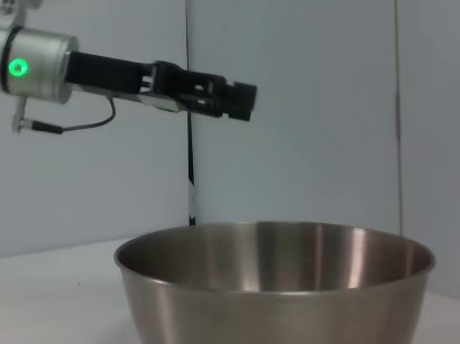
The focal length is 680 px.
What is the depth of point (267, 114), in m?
0.88
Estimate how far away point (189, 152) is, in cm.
102.7
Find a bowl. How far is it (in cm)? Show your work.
Pixel: (268, 298)
Edge pixels: (128, 299), (422, 299)
Size in pixels = 422 - 128 = 294 px
Real size: about 18.8 cm
Distance from the camera = focal length * real size / size in pixels = 680 * 18.8 / 294 = 43.5 cm
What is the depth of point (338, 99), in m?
0.78
